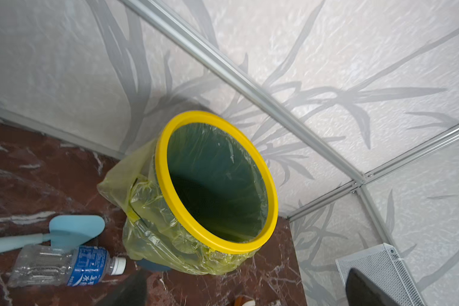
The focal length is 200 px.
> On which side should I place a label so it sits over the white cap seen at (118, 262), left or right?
Left
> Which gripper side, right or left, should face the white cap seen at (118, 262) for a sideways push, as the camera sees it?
Left
